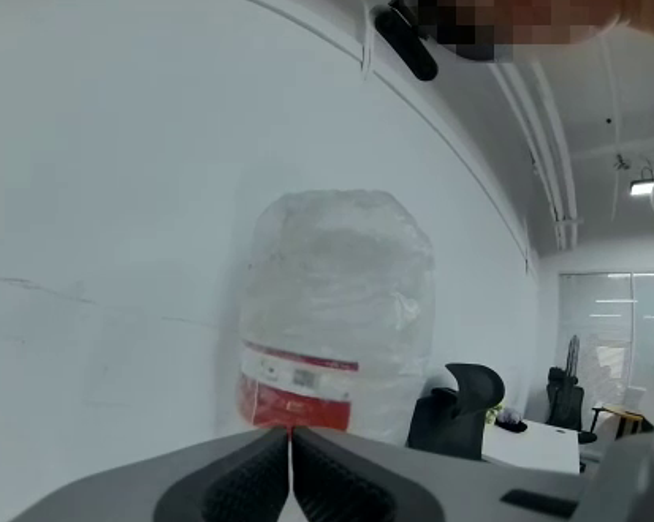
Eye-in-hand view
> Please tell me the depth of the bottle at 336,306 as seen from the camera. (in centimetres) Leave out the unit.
22.1
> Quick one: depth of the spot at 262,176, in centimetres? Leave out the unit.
45.3
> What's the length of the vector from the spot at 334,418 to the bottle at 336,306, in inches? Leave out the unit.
4.3
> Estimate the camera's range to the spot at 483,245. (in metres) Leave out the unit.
1.213
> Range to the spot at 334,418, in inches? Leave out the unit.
7.8
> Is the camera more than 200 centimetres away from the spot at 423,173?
no
